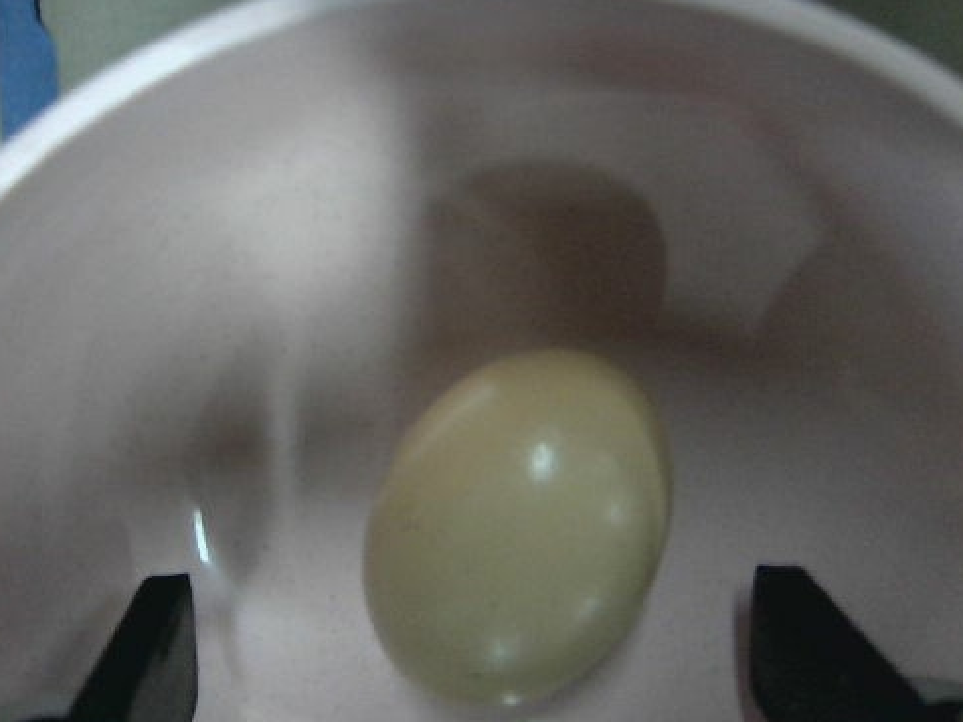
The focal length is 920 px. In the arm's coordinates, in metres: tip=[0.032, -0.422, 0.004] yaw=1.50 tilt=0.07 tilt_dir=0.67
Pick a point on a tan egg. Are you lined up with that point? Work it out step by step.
Tan egg: at (519, 521)
Going straight down, the gripper lands at: (466, 595)
Error right in the image ~ 0.005 m
Error up in the image ~ 0.024 m
Image right, in the arm's axes = (cos(yaw), sin(yaw)) = (cos(1.50), sin(1.50)) = (0.071, 0.997)
Image up, in the arm's axes = (-sin(yaw), cos(yaw)) = (-0.997, 0.071)
Move = error right * image right + error up * image up = 0.005 * (0.071, 0.997) + 0.024 * (-0.997, 0.071) = (-0.024, 0.007) m
Goal = tip + move = (0.032, -0.422) + (-0.024, 0.007) = (0.008, -0.415) m
Length of the move = sqrt((-0.024)**2 + 0.007**2) = 0.025 m
Lined up (within 0.02 m)? 0.025 >= 0.02, so no
